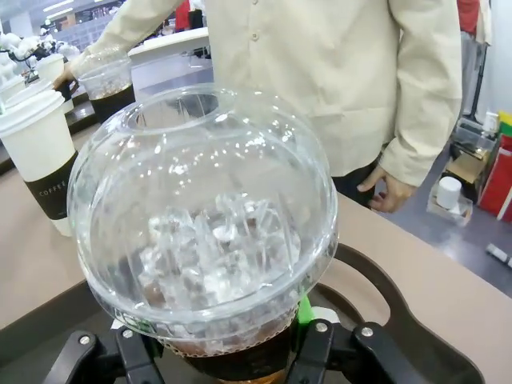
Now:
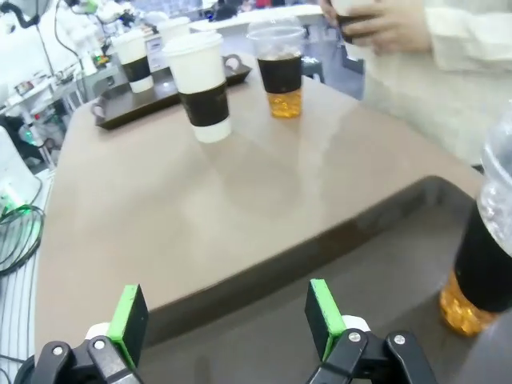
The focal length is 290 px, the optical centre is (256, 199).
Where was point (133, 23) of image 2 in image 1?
[47, 58]
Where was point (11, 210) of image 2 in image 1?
out of view
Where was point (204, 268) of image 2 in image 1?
[23, 311]
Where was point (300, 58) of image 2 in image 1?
[130, 90]
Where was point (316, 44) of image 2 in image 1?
hidden
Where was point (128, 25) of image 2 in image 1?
[43, 60]
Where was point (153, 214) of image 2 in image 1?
[1, 262]
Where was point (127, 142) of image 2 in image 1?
[2, 191]
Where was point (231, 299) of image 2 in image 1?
[29, 339]
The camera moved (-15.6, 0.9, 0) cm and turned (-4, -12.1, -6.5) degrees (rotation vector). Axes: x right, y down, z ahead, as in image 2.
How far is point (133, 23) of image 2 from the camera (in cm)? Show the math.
Same point in image 1: (47, 58)
Lens distortion: too large to triangulate
Depth ~ 204.0 cm
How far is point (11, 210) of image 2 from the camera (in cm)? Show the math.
Same point in image 1: out of view, so can't triangulate
Depth ~ 60.5 cm
